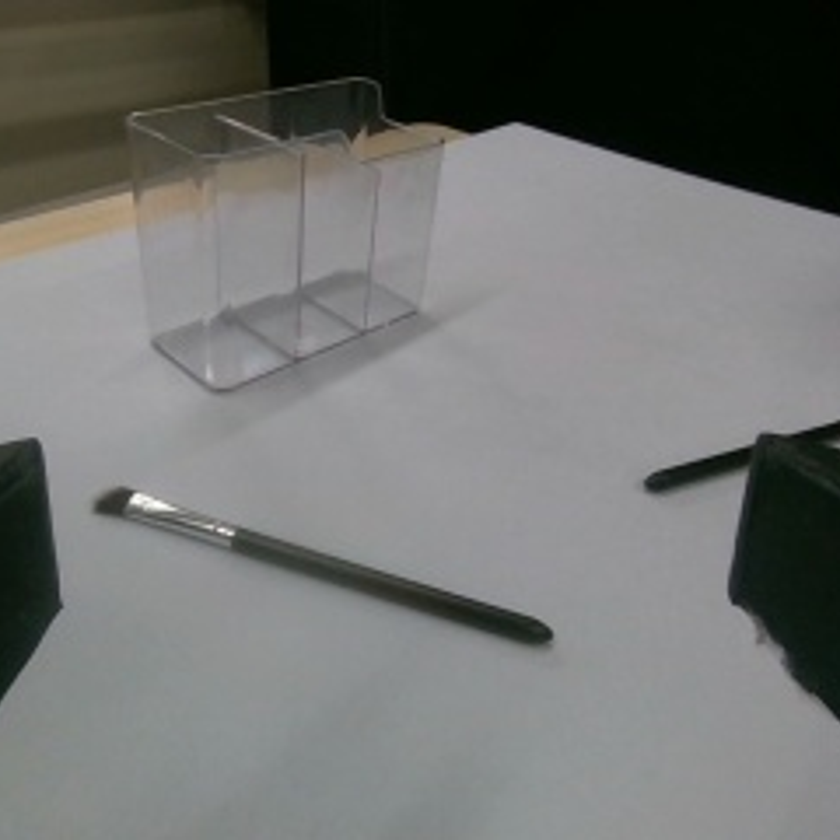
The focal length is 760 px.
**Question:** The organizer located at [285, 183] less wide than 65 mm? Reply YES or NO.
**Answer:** NO

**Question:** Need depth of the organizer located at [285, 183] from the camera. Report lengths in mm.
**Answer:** Approx. 284 mm

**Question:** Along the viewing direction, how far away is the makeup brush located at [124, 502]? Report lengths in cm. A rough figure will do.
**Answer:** Approx. 26 cm

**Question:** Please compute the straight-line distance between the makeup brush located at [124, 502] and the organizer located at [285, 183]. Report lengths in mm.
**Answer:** Approx. 131 mm

